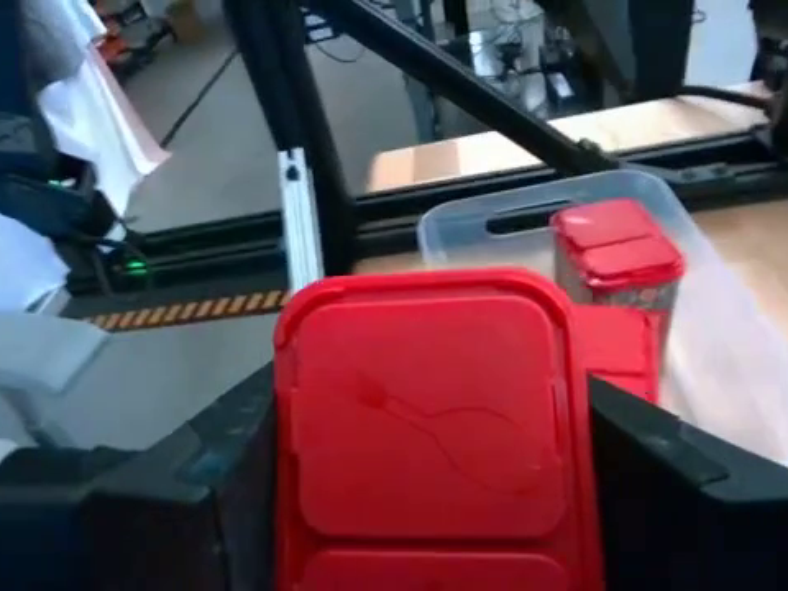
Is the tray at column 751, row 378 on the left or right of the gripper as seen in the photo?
right
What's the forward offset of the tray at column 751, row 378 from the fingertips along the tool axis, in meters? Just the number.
0.159
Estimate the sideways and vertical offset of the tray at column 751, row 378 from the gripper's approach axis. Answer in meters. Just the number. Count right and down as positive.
0.205, 0.088
